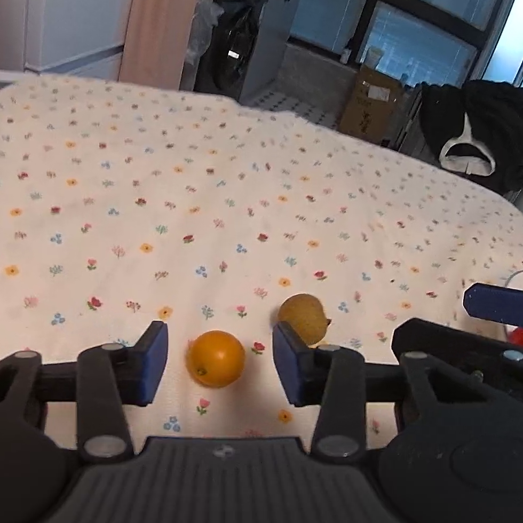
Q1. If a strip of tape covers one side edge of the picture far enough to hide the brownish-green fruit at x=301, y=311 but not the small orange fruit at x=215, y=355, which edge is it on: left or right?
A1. right

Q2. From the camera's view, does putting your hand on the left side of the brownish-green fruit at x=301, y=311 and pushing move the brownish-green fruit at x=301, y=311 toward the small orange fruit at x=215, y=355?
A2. no

